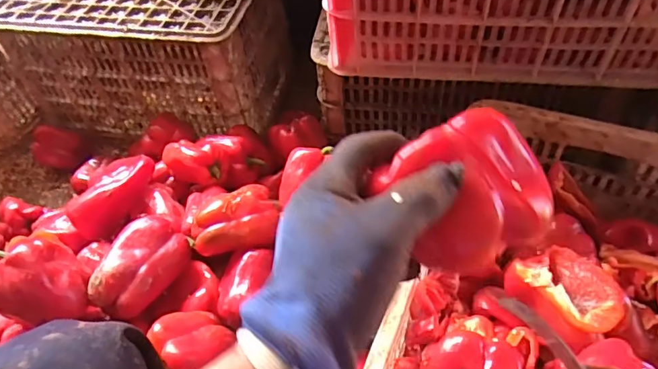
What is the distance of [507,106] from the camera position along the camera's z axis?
1.969 ft

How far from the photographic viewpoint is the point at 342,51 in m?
0.668

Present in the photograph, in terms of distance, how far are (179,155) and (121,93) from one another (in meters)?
0.293

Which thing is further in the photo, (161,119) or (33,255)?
(161,119)

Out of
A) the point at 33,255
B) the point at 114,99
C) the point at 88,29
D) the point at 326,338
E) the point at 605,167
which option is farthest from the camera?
the point at 114,99

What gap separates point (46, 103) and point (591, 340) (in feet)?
3.418

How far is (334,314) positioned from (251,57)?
2.418 feet

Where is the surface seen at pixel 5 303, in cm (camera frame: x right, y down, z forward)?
(-35.7, 13.1, 52.8)

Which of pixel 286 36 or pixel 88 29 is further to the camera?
pixel 286 36

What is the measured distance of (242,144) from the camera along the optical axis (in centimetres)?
79.6

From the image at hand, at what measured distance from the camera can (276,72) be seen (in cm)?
101.9

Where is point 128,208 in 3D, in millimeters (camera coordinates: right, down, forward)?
(-304, 36, 728)

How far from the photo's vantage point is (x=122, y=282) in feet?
1.825

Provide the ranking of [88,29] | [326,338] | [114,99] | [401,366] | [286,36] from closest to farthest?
[326,338] → [401,366] → [88,29] → [114,99] → [286,36]

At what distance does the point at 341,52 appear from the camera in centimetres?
66.8

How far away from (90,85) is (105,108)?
0.055 m

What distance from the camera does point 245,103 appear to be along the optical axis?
0.887 meters

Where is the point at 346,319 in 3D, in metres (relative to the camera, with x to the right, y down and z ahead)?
(0.008, 0.063, 0.224)

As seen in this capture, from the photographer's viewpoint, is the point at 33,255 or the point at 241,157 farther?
the point at 241,157

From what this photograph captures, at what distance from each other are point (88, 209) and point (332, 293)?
1.855ft

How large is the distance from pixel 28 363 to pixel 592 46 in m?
0.645

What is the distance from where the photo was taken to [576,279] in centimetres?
48.7

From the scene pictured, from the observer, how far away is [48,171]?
1.003 metres
